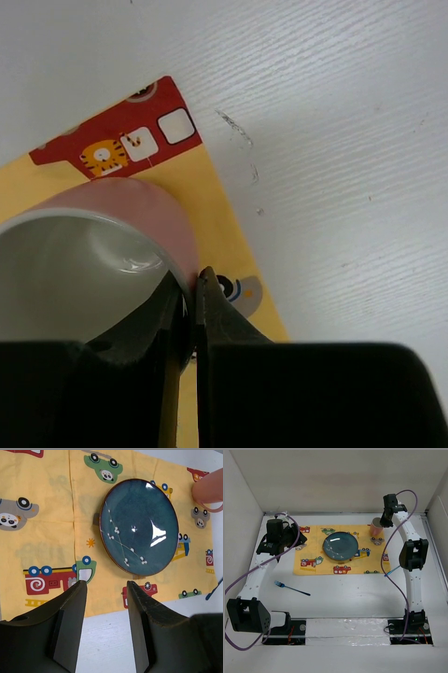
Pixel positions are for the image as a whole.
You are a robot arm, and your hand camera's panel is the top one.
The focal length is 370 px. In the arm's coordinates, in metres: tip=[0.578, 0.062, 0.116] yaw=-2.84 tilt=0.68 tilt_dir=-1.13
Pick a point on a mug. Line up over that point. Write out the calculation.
Mug: at (64, 266)
Going straight down, the gripper lands at: (211, 232)
Error right in the picture ≈ -0.068 m
Error up in the picture ≈ -0.007 m
Picture right, in the arm's axes = (cos(yaw), sin(yaw)) = (cos(-2.84), sin(-2.84)) = (-0.955, -0.297)
Picture up, in the arm's axes = (-sin(yaw), cos(yaw)) = (0.297, -0.955)
Move = error right × picture right + error up × picture up = -0.068 × (-0.955, -0.297) + (-0.007) × (0.297, -0.955) = (0.063, 0.027) m
Target = tip + move = (0.578, 0.062) + (0.063, 0.027) = (0.641, 0.089) m
Distance to move = √(0.063² + 0.027²) = 0.069 m
Lined up before moving (within 0.02 m)? 0.069 ≥ 0.02, so no
